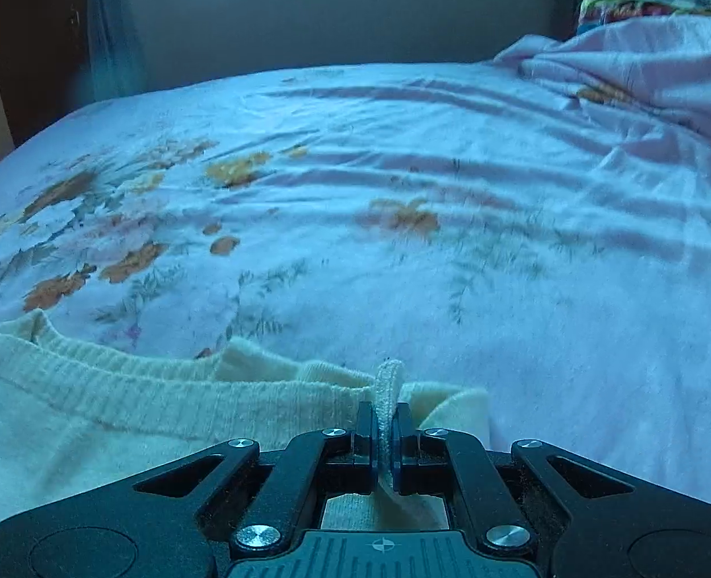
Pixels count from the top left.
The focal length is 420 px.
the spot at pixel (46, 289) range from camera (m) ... 0.27
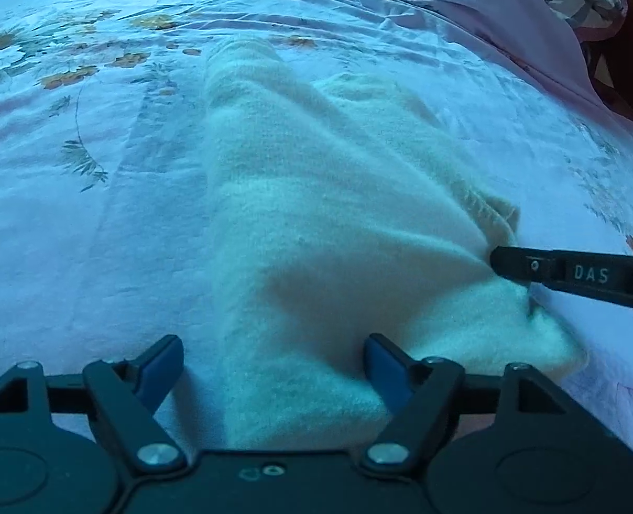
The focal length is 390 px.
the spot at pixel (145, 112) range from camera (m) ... 0.27
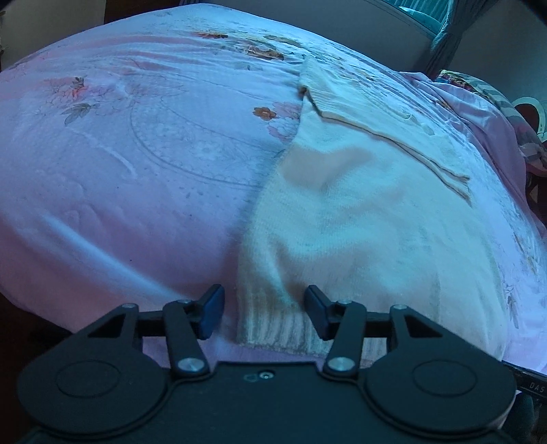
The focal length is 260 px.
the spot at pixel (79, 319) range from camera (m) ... 0.11
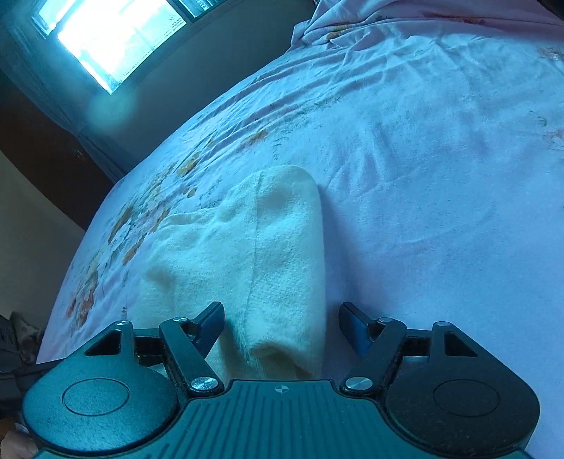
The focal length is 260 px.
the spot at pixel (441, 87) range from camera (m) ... 0.21
